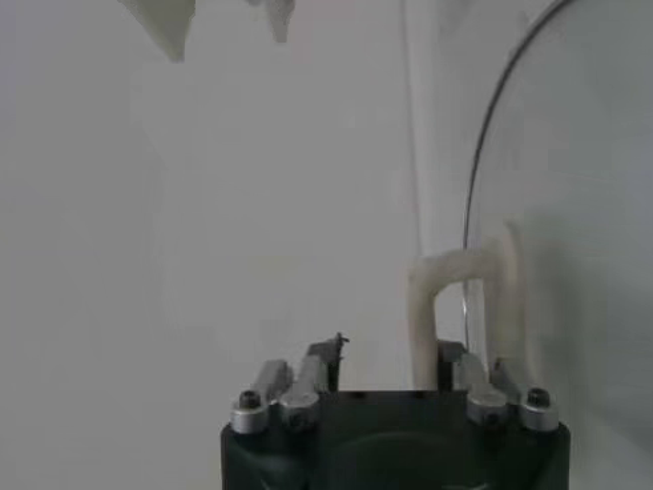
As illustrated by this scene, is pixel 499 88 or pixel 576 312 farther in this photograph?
pixel 499 88

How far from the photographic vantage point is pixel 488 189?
0.940ft

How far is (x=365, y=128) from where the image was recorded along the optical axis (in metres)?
0.527

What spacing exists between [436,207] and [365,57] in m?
0.217

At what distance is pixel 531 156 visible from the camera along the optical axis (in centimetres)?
22.4

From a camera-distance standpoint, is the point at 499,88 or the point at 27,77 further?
the point at 27,77

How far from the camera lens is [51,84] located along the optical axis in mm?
511

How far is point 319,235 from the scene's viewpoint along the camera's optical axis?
1.738ft

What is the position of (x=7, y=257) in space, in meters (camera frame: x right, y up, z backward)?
(-0.352, -0.014, -0.507)

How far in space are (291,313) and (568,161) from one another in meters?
0.392

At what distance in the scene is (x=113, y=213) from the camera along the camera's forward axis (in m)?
0.515

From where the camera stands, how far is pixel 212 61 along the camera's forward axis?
522mm

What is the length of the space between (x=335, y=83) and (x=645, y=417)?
46.3cm

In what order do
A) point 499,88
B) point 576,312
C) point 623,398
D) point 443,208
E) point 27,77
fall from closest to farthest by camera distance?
point 623,398 < point 576,312 < point 499,88 < point 443,208 < point 27,77

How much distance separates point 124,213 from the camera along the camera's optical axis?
1.693 feet

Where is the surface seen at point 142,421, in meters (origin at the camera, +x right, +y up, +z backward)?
(-0.211, -0.204, -0.519)

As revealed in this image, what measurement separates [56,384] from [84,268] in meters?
0.133

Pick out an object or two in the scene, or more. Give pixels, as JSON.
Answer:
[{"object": "handle", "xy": [464, 288]}]
